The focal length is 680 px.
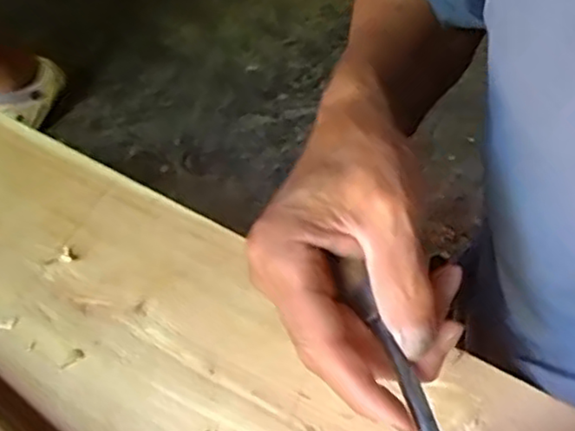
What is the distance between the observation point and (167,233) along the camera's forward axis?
0.409m

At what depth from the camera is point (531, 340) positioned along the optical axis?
34.7cm

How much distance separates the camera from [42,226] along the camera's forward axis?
0.433 metres

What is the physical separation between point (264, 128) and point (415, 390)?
1.094 metres

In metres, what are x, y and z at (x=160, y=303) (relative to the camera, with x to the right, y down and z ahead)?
(-0.070, 0.049, 0.386)

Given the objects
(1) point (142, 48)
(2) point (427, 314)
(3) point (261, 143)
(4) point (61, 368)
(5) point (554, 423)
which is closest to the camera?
(2) point (427, 314)

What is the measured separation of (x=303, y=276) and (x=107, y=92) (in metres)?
1.262

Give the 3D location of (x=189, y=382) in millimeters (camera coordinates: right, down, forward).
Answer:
(-51, 88, 359)

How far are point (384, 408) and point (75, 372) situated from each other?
19.0 cm

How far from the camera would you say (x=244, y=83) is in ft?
4.776

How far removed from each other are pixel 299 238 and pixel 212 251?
12.8 cm

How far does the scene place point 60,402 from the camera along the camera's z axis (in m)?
0.364

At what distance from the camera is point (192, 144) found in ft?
4.358

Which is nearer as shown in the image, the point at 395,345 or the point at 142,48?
the point at 395,345

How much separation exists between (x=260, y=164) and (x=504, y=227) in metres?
0.966

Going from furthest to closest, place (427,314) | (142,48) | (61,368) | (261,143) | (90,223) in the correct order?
(142,48)
(261,143)
(90,223)
(61,368)
(427,314)

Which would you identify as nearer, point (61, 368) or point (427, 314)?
point (427, 314)

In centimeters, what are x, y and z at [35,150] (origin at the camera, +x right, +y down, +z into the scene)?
(-16.4, -4.2, 46.3)

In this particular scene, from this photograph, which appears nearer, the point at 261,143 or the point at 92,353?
the point at 92,353

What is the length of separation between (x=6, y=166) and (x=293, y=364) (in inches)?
9.38

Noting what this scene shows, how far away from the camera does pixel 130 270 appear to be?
40.2 centimetres

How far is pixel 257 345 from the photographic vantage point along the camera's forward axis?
36.5 cm

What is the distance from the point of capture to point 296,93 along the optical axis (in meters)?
1.429
